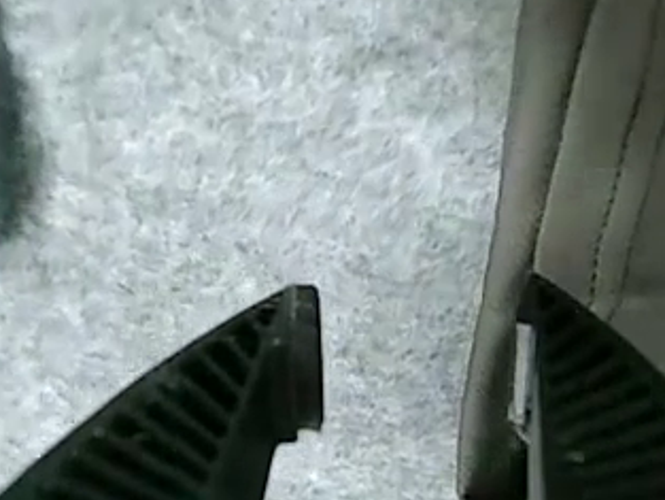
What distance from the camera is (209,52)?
0.475 feet

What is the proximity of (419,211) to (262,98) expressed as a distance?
0.03 meters

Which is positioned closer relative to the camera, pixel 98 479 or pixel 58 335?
pixel 98 479

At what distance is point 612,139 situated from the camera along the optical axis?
5.74 inches

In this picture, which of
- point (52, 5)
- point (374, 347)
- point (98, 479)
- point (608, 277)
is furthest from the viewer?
point (374, 347)

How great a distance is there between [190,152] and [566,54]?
6.1 cm

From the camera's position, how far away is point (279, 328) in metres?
0.12

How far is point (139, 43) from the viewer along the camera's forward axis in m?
0.14

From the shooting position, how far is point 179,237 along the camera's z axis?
169 mm

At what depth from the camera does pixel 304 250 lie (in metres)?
0.17

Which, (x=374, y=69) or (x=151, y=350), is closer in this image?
(x=374, y=69)

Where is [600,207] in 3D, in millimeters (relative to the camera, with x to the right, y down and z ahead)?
(43, -7, 154)

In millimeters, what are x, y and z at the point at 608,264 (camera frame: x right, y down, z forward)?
(46, 2, 161)

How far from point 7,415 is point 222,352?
0.318 ft

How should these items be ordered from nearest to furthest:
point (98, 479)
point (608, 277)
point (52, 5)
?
point (98, 479) < point (52, 5) < point (608, 277)

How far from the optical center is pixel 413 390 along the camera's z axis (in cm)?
19.4

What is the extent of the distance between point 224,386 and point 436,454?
103 mm

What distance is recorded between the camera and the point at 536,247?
0.523ft

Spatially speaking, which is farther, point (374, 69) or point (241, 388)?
point (374, 69)

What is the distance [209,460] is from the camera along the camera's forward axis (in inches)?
3.99

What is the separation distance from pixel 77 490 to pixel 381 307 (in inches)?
3.61

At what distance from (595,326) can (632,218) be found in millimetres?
44

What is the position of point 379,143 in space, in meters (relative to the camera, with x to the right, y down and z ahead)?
(0.008, -0.017, 0.156)
